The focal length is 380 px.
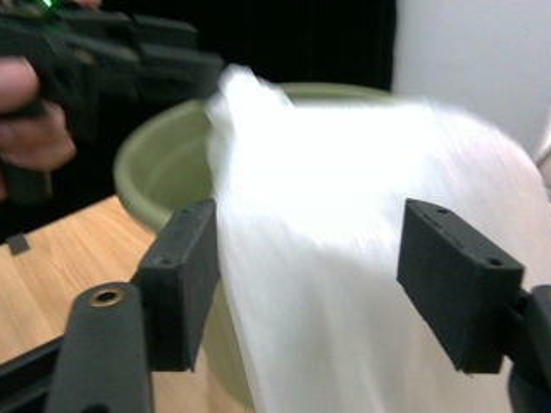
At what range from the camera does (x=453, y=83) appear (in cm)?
171.4

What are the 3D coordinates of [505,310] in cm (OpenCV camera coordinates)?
(4.5, 2.0, 7.2)

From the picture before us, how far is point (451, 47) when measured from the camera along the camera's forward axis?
1654 millimetres

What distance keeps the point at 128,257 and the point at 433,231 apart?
43.0 cm

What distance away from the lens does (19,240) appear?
497 mm

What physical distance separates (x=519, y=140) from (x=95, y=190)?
1.754 m

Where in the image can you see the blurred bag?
(317,172)

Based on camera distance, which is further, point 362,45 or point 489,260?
point 362,45

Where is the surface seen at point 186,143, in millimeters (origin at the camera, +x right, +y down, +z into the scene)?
(-72, -51, 304)

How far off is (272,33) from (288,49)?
95 mm

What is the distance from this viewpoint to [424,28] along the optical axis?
5.575 ft

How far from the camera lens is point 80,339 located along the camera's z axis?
0.059 m

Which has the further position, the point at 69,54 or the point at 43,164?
the point at 43,164

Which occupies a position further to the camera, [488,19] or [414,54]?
[414,54]

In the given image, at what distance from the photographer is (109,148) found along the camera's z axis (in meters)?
1.311

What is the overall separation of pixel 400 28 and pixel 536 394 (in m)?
2.001

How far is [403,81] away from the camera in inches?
74.03

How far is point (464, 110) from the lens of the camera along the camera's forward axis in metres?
1.743
